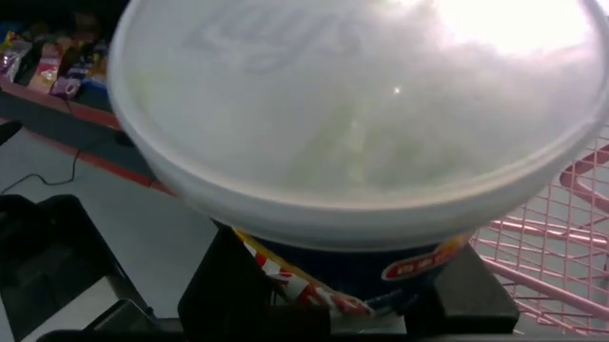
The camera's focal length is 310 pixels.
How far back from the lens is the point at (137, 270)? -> Roughly 106.8 centimetres from the viewpoint.
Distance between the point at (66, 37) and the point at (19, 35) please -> Around 21.2 centimetres.
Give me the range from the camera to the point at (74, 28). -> Roughly 101.2 centimetres from the viewpoint.
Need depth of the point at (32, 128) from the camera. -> Depth: 148.8 centimetres.
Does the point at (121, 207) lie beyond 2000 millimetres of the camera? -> No.
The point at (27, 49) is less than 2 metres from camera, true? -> Yes.
